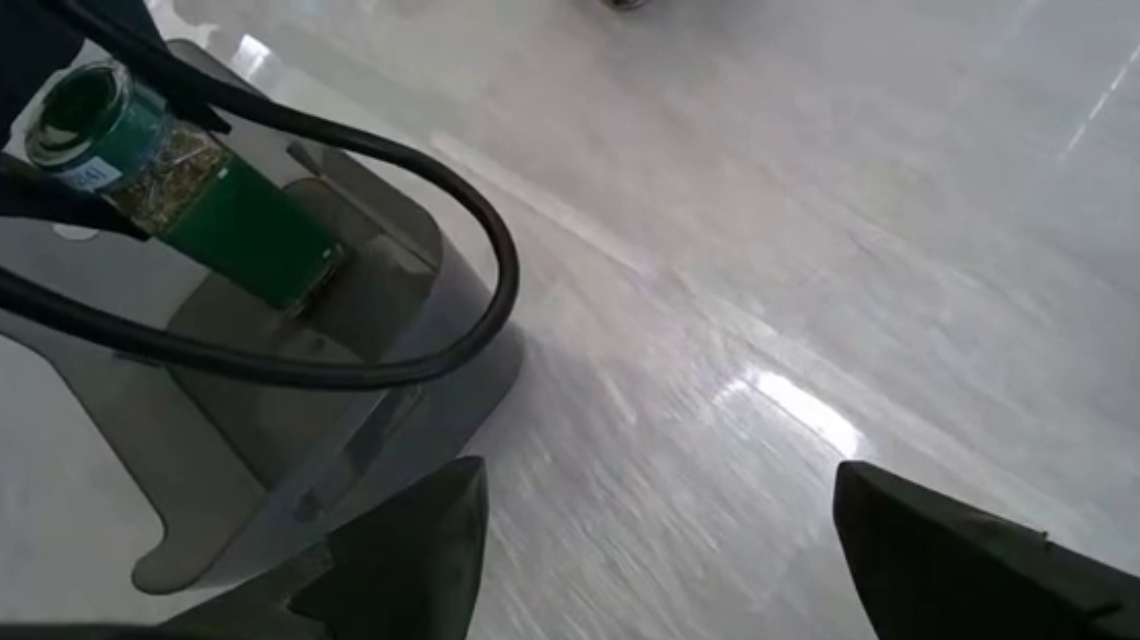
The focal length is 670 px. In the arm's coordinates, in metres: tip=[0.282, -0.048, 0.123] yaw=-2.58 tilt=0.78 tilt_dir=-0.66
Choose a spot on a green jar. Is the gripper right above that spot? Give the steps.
Green jar: at (109, 142)
Spot straight below the gripper: (748, 556)
Error right in the image ≈ -0.179 m
Error up in the image ≈ 0.122 m
Image right, in the arm's axes = (cos(yaw), sin(yaw)) = (cos(-2.58), sin(-2.58)) = (-0.846, -0.533)
Image up, in the arm's axes = (-sin(yaw), cos(yaw)) = (0.533, -0.846)
Move = error right × image right + error up × image up = -0.179 × (-0.846, -0.533) + 0.122 × (0.533, -0.846) = (0.216, -0.008) m
Goal = tip + move = (0.282, -0.048) + (0.216, -0.008) = (0.498, -0.056) m
Distance to move = √(0.216² + (-0.008)²) = 0.216 m
Lined up (within 0.02 m)? 0.216 ≥ 0.02, so no
